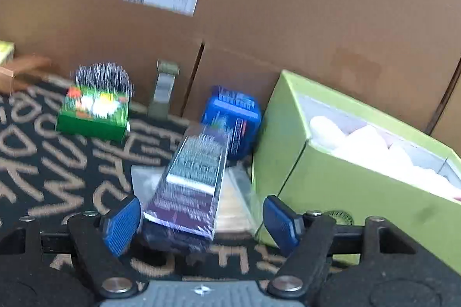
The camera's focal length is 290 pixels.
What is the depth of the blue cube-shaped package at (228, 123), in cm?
28.0
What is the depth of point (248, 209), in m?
0.23
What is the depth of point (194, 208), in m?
0.14
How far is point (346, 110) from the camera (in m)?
0.30
